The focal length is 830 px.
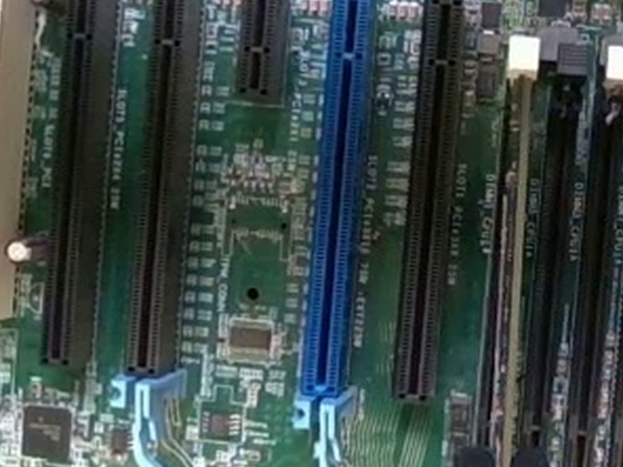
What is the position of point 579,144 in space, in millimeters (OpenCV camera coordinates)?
(60, -20, 180)

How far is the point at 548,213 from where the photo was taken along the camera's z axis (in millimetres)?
180

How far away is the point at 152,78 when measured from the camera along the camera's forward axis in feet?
0.63

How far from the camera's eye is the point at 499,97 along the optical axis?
185 mm

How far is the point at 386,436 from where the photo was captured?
19.1 cm

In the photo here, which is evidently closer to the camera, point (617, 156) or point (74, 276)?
point (617, 156)

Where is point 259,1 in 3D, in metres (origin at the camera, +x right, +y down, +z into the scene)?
(-0.011, -0.052, 0.188)

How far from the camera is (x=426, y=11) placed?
181 millimetres

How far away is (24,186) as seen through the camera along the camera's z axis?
0.676 ft

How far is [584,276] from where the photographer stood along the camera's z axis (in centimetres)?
17.8

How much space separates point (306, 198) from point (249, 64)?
0.03 m

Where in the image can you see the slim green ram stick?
[514, 251]

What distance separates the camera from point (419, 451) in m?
0.19

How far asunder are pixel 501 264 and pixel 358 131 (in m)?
0.04

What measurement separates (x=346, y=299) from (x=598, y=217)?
5.9 centimetres

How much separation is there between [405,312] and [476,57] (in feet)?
0.20

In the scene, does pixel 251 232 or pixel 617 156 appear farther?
pixel 251 232

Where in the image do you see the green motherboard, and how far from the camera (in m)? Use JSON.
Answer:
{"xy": [247, 282], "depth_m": 0.197}
